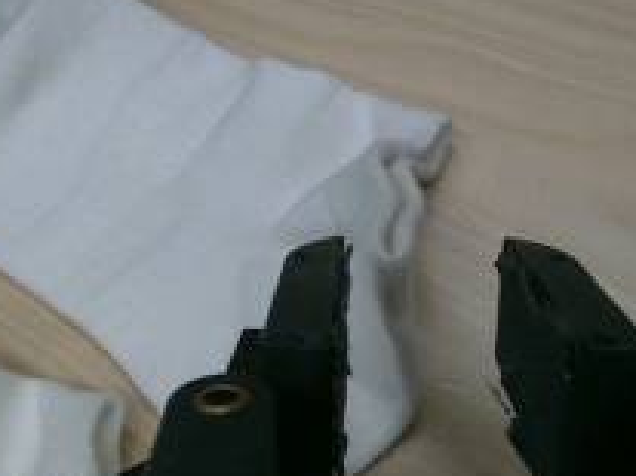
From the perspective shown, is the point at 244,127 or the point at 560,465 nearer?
the point at 560,465

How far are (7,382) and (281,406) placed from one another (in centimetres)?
9.5

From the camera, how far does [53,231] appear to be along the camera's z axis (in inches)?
6.59

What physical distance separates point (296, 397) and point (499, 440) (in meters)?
0.065

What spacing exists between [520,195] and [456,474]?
0.207ft

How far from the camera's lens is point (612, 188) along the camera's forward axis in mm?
144

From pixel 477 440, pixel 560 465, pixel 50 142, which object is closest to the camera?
pixel 560 465

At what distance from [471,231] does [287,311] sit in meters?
0.077

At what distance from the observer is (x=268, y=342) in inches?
2.88

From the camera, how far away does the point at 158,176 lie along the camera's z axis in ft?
0.555

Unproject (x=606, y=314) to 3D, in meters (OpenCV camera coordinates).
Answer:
(0.034, 0.009, 0.076)

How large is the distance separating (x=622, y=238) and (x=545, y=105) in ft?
0.129

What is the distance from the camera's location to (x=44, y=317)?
156 mm

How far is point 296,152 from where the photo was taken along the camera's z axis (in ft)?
0.524

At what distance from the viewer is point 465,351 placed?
132mm

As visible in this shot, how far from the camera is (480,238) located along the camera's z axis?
0.475 feet

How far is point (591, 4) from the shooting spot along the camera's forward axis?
17.2 cm

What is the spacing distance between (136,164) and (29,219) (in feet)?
0.097

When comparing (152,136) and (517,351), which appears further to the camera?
(152,136)

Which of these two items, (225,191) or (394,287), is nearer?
(394,287)

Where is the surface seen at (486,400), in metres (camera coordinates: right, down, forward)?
(0.033, 0.032, 0.127)

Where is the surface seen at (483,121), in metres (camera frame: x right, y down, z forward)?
(0.040, -0.028, 0.160)

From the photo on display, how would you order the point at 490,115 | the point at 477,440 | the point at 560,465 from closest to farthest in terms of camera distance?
the point at 560,465 → the point at 477,440 → the point at 490,115
